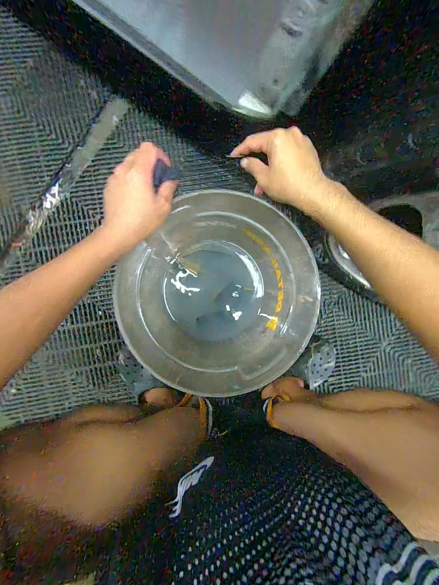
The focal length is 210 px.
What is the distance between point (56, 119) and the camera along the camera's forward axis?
540 mm

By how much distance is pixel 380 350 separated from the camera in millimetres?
647

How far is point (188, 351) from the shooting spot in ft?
1.75

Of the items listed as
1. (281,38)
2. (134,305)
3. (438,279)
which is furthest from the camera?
(134,305)

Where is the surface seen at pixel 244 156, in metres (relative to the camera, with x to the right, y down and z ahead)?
(0.036, -0.200, 0.317)

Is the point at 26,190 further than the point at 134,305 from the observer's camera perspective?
Yes

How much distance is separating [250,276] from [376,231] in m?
0.35

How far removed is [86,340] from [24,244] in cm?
30.7

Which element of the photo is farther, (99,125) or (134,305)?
(99,125)

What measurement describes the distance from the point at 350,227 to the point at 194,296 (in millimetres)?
400

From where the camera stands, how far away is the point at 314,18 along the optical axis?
22.9 cm

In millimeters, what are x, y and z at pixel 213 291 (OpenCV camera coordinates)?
(-15, -3, 578)

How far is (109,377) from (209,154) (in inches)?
26.73

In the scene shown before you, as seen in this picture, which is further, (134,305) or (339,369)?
(339,369)

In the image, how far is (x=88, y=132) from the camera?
0.57 metres

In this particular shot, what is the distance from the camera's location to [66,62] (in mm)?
502

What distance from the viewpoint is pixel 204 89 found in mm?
337

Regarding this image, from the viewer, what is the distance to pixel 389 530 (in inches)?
6.65

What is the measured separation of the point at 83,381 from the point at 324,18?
82.7cm

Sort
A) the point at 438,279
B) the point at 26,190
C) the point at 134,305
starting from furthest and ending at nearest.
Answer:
the point at 26,190 → the point at 134,305 → the point at 438,279

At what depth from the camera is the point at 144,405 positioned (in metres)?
0.54

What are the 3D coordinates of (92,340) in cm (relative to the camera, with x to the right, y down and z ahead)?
(-35.8, 13.4, 60.5)

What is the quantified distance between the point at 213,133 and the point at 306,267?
44.9cm
